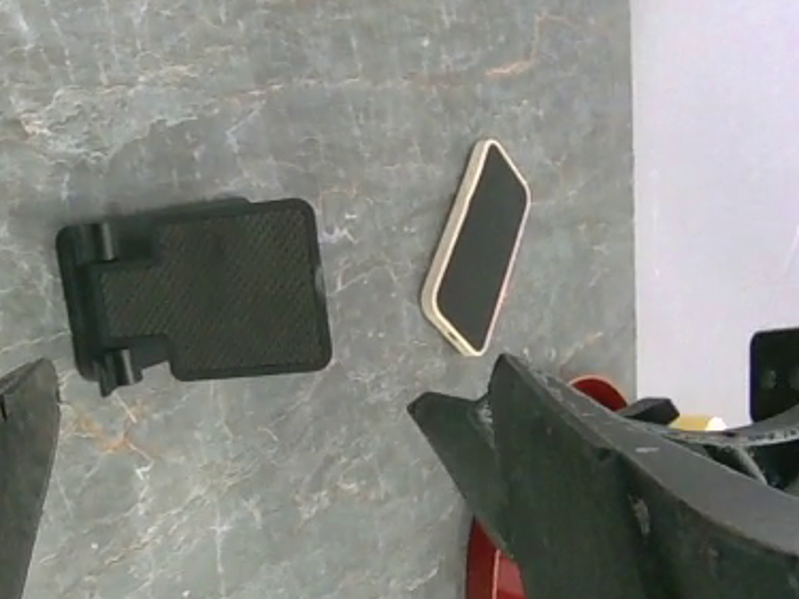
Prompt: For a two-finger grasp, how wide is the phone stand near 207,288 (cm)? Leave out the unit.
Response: 7.1

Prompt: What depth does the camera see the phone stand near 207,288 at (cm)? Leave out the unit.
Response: 33.3

